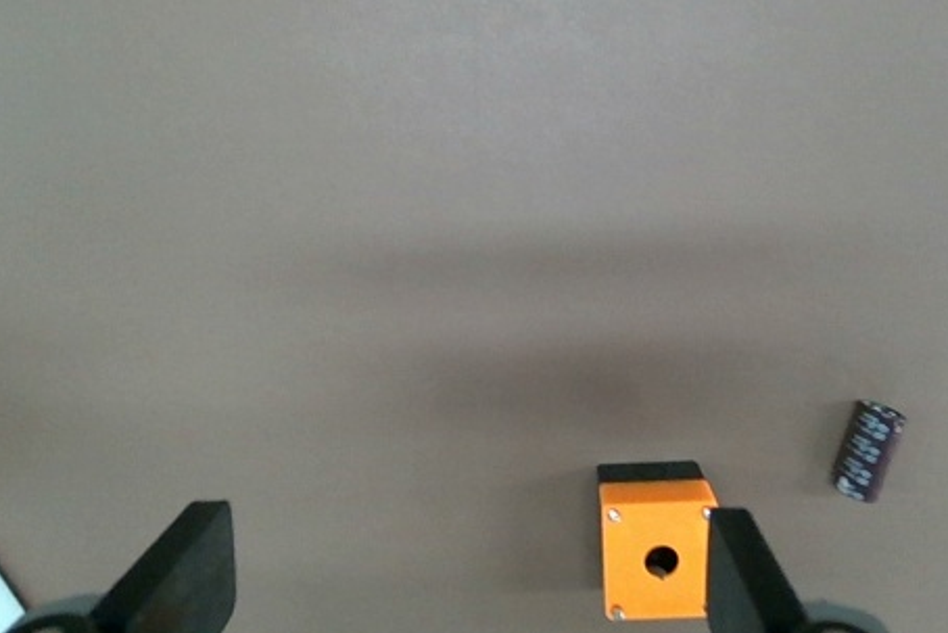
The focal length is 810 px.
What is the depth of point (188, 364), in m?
0.559
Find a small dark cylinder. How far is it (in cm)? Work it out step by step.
Pixel: (871, 450)
Edge pixels: (848, 498), (883, 406)
Apparent size = sqrt((883 - 848)^2 + (498 - 406)^2) = 98 px
Real size ≈ 6.7 cm
Distance from the camera = focal length * real size / apparent size = 810 * 6.7 / 98 = 55.4 cm
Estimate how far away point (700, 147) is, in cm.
53.3
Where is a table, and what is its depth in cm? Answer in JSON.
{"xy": [466, 608], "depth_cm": 58.1}
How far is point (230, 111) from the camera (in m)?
0.534
